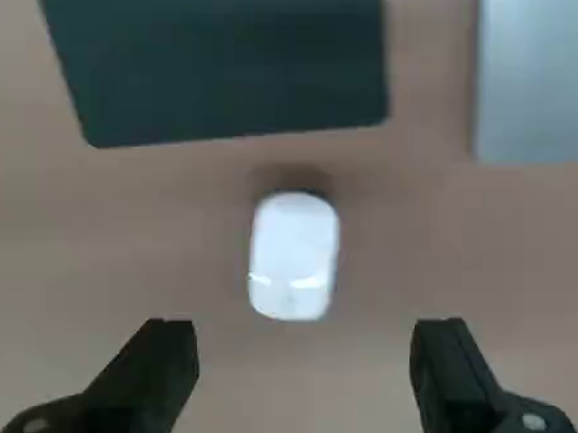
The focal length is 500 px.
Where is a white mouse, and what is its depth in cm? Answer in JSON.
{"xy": [294, 239], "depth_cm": 34.8}
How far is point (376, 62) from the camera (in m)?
0.322
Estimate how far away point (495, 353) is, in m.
0.428
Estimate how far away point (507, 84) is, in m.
0.319
